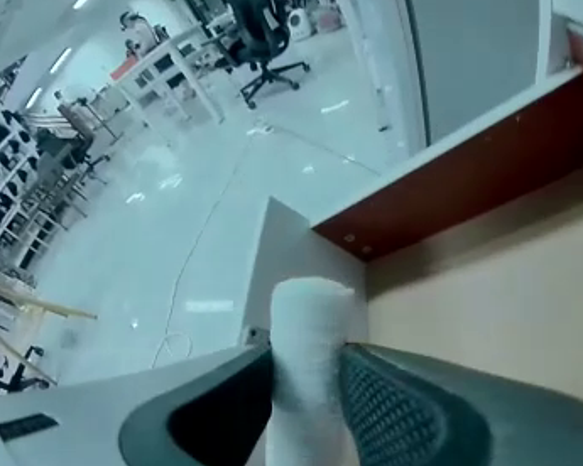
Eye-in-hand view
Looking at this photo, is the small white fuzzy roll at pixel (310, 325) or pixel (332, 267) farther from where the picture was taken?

Looks like pixel (332, 267).

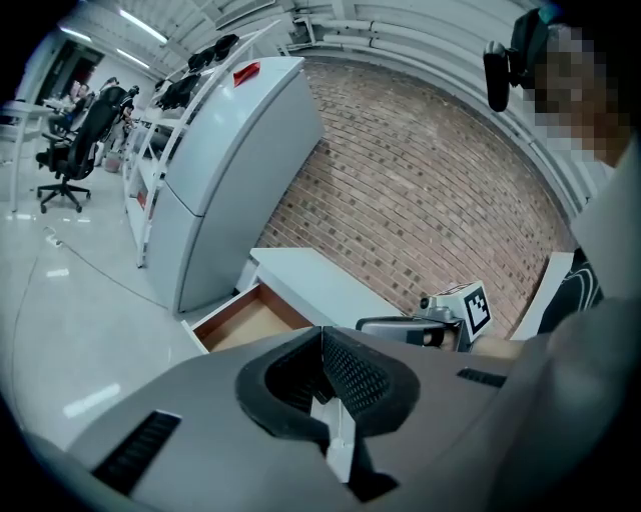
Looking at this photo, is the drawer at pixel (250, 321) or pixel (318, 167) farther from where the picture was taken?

Looks like pixel (318, 167).

